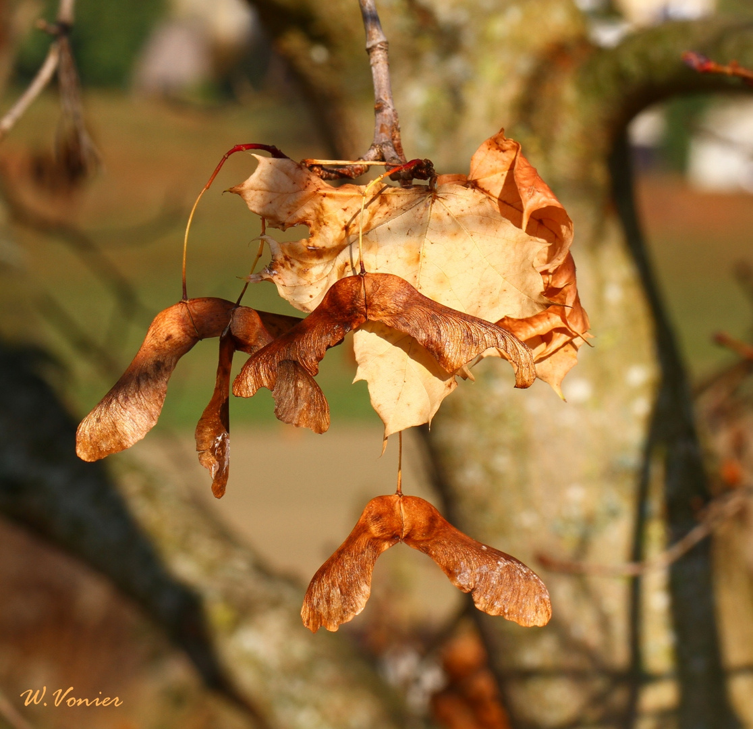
The dried maple leaf at (427,250) is at a depth of 0.33 metres.
The picture puts the maple seed at (355,312) at a depth of 0.31 metres.
The distance from the camera to the point at (401,355) comes out to 0.32 metres.
The 3D distance between the dried maple leaf at (427,250) and the maple seed at (355,312) comes to 0.03 metres.
